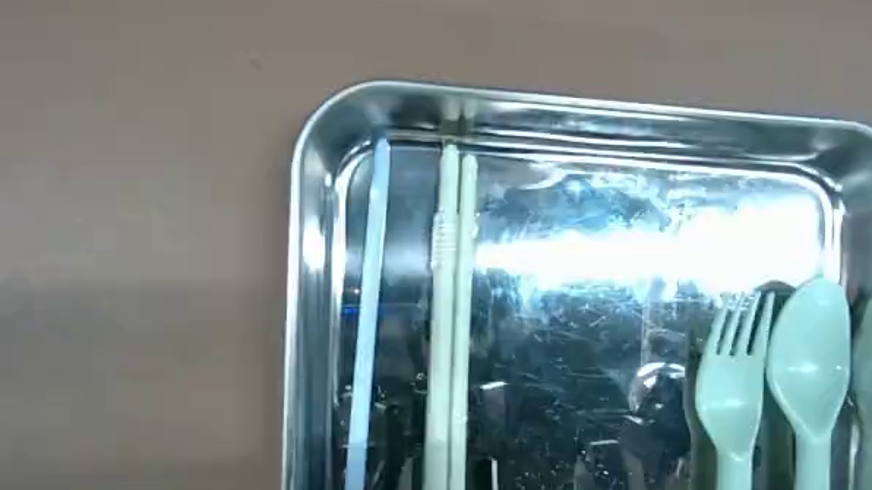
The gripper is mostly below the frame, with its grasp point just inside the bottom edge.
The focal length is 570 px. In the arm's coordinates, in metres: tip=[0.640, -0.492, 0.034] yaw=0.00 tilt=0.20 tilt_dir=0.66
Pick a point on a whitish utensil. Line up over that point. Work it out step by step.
Whitish utensil: pixel (811, 348)
Where the gripper would land: (433, 464)
Offset right in the picture ~ 0.126 m
Offset up in the picture ~ 0.035 m
Picture right, in the arm's axes = (cos(yaw), sin(yaw)) = (cos(0.00), sin(0.00)) = (1.000, 0.000)
Picture up, in the arm's axes = (-sin(yaw), cos(yaw)) = (0.000, 1.000)
Move = offset right * picture right + offset up * picture up = 0.126 * (1.000, 0.000) + 0.035 * (0.000, 1.000) = (0.126, 0.035) m
Target = tip + move = (0.640, -0.492) + (0.126, 0.035) = (0.766, -0.457) m
Length of the move = sqrt(0.126**2 + 0.035**2) = 0.131 m
Already lined up (within 0.02 m)? 0.131 >= 0.02, so no
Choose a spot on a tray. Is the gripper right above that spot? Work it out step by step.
Tray: pixel (629, 215)
Where the gripper would land: (433, 464)
Offset right in the picture ~ 0.068 m
Offset up in the picture ~ 0.081 m
Picture right, in the arm's axes = (cos(yaw), sin(yaw)) = (cos(0.00), sin(0.00)) = (1.000, 0.000)
Picture up, in the arm's axes = (-sin(yaw), cos(yaw)) = (0.000, 1.000)
Move = offset right * picture right + offset up * picture up = 0.068 * (1.000, 0.000) + 0.081 * (0.000, 1.000) = (0.068, 0.081) m
Target = tip + move = (0.640, -0.492) + (0.068, 0.081) = (0.708, -0.411) m
Length of the move = sqrt(0.068**2 + 0.081**2) = 0.106 m
Lined up (within 0.02 m)? 0.106 >= 0.02, so no
